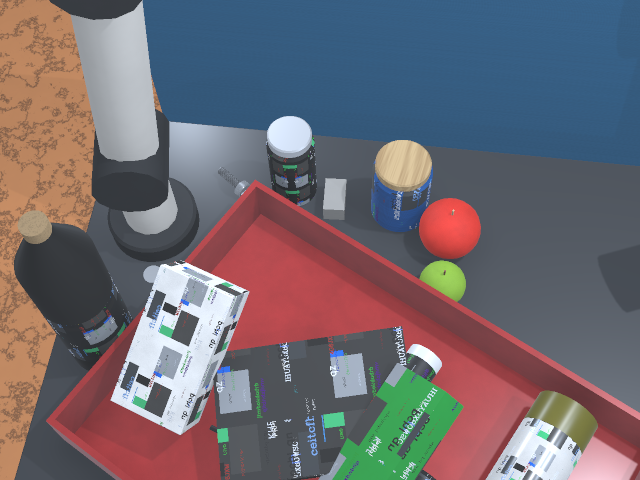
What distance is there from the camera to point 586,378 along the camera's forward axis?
1.145m

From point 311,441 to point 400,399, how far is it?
4.50 inches

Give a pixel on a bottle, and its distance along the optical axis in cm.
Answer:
(70, 286), 96.1 cm

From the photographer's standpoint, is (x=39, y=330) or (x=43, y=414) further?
(x=39, y=330)

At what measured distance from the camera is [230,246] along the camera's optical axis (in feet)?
4.056

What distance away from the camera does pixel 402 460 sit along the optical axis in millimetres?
986

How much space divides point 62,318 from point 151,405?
0.145 meters

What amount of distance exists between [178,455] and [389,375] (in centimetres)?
27.8

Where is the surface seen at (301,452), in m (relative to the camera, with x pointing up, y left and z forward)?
(-0.242, 0.021, 1.044)

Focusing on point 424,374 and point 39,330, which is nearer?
point 424,374

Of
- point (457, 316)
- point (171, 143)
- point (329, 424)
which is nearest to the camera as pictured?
point (329, 424)

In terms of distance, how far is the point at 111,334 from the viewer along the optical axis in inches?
42.92

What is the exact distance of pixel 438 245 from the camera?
1.181 meters

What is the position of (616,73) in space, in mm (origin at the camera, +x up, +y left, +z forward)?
(250, -446, 1375)

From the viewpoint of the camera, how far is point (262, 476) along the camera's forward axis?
1.040m

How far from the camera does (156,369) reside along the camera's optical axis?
41.39 inches

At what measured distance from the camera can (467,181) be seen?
4.223ft

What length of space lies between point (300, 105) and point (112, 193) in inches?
20.96
